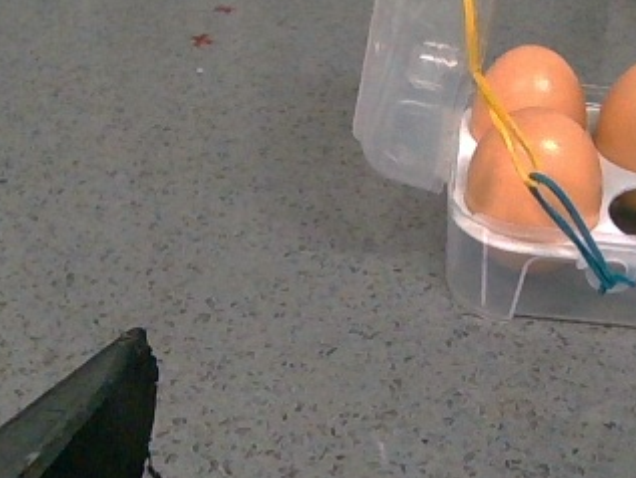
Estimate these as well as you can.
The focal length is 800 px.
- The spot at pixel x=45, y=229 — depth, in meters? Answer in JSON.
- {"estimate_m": 0.298}
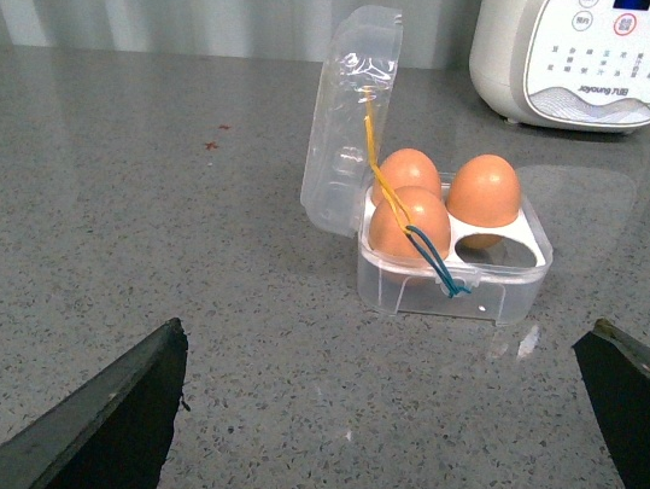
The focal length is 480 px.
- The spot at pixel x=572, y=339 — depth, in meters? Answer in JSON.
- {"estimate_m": 0.242}
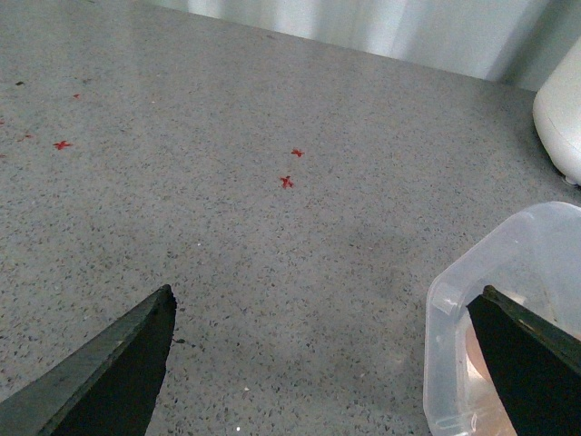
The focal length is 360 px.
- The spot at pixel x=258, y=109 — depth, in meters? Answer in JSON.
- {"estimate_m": 0.419}
